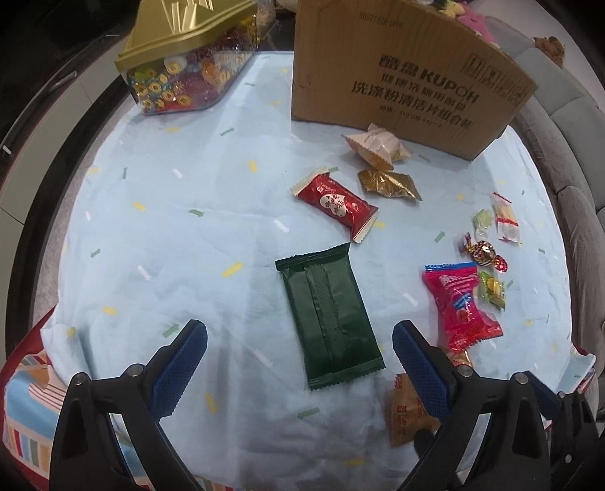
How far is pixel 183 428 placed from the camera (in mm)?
120

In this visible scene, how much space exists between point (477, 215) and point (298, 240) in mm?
189

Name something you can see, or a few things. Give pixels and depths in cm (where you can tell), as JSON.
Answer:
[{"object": "dark green packet", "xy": [329, 315], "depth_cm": 14.9}, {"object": "light blue cloth", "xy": [170, 234], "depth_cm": 16.4}, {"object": "gold wrapper", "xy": [390, 183], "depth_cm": 18.2}, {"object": "cream packet", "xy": [374, 145], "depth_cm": 16.6}, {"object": "gold lid", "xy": [183, 30]}, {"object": "red packet", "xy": [337, 204], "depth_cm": 16.2}]

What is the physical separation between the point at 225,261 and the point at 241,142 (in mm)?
116

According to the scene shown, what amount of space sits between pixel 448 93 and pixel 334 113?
115mm

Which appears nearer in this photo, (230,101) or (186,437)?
(186,437)

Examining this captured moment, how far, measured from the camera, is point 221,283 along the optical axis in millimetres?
156

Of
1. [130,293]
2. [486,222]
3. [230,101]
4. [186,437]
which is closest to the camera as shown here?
[186,437]

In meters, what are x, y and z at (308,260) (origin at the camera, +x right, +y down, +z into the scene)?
(0.006, 0.002, 0.157)

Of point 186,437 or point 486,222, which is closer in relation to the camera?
point 186,437

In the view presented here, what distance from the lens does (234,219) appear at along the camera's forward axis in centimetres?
17.1

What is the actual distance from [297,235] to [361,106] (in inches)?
5.52

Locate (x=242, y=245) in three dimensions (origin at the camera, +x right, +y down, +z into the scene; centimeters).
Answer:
(-4.2, -0.8, 16.5)

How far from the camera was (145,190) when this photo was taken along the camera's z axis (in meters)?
0.17

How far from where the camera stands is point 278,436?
0.12 metres

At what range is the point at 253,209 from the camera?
17.5 centimetres

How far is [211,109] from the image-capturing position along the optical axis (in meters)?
0.21

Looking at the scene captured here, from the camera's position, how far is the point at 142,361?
0.13 meters
